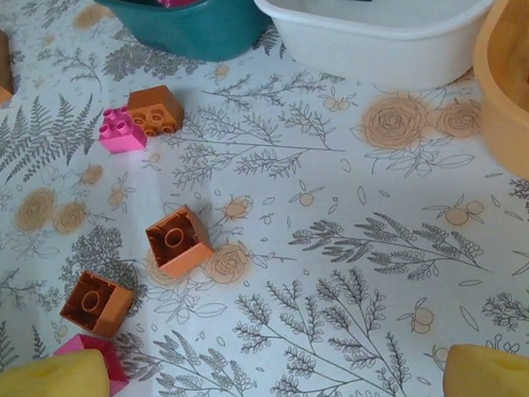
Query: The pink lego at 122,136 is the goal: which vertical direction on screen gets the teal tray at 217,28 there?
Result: down
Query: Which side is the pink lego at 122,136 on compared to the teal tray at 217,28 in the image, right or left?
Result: left
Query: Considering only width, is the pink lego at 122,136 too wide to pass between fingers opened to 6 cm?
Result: no
